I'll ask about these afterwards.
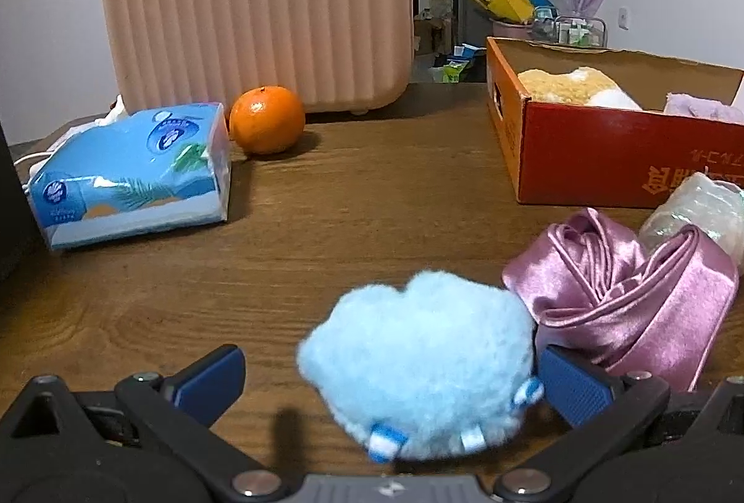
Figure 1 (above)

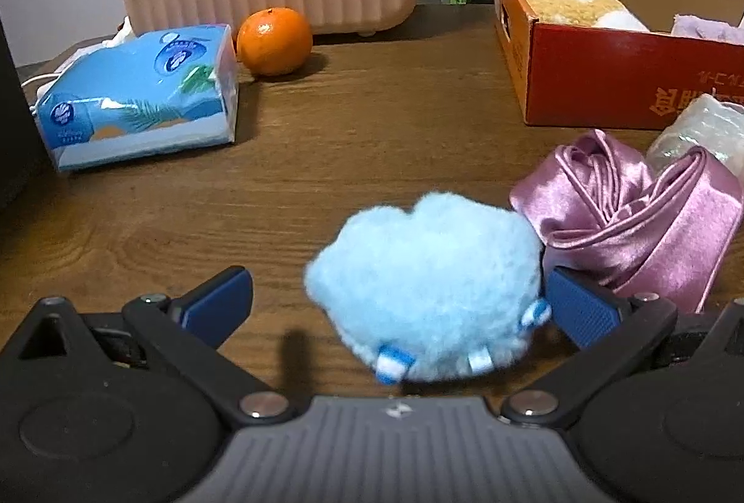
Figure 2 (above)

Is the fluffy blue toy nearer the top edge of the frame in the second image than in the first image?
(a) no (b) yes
b
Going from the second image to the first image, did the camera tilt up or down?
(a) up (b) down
a
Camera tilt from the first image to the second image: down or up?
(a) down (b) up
a
